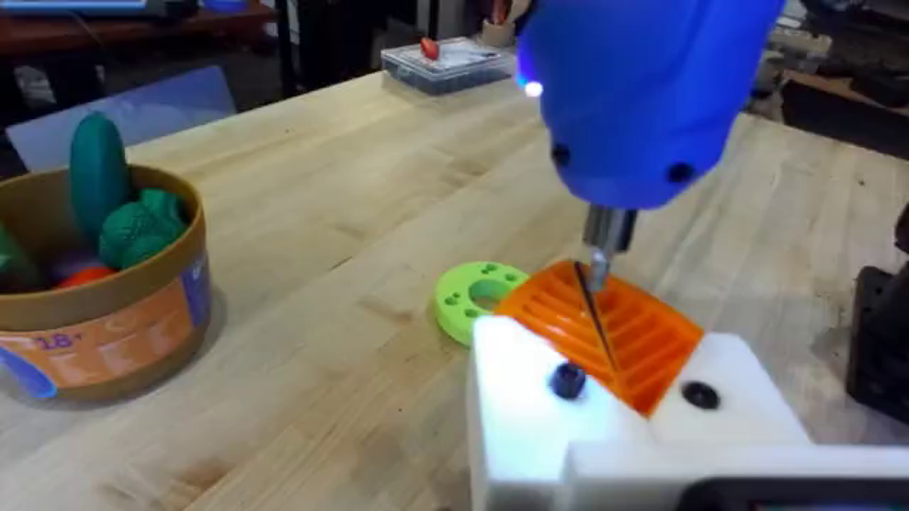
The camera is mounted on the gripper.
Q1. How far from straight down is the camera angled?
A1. 53°

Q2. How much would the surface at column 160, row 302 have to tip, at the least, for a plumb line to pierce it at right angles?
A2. 85°

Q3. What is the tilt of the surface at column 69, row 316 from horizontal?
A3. 85°

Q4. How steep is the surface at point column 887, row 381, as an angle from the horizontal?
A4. 9°

